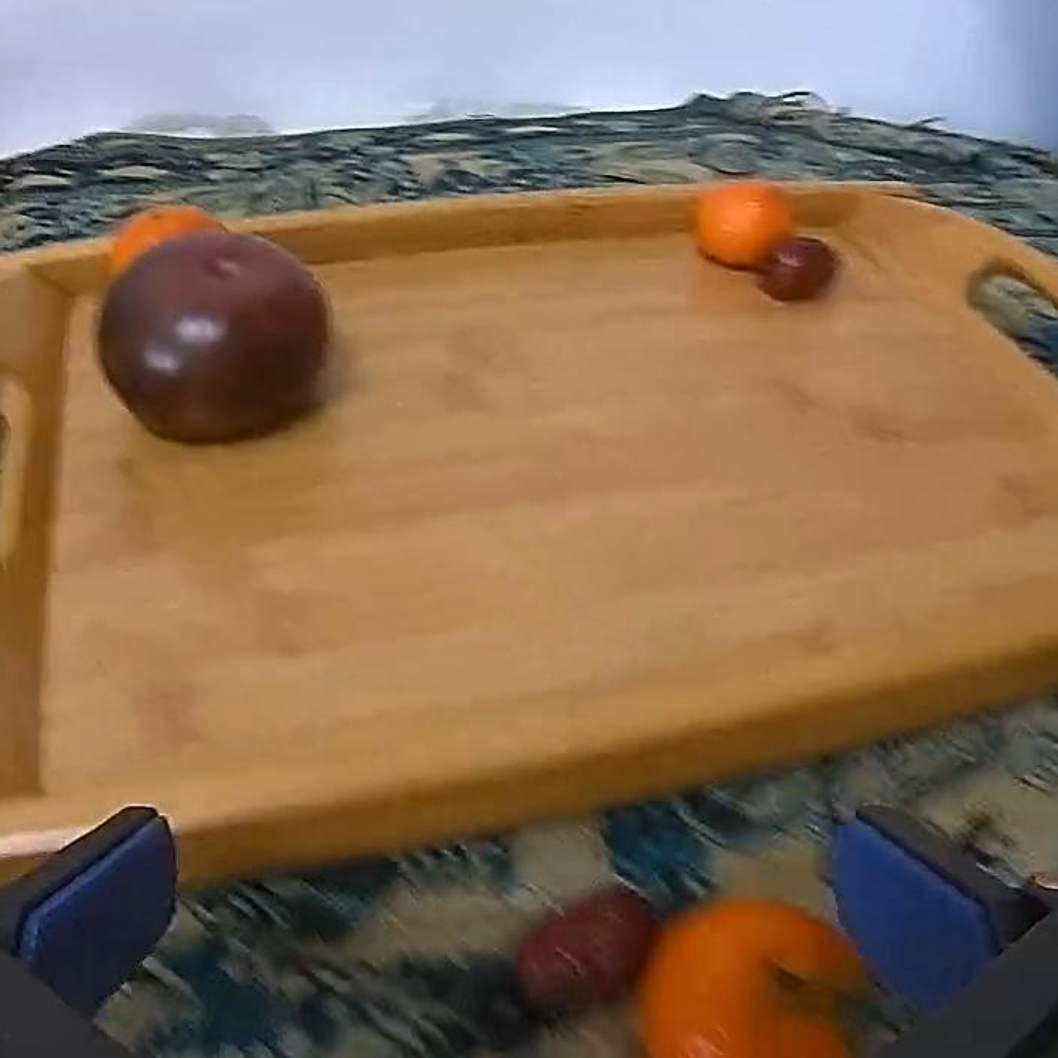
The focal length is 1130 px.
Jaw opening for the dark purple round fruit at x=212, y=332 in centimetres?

6.3 centimetres

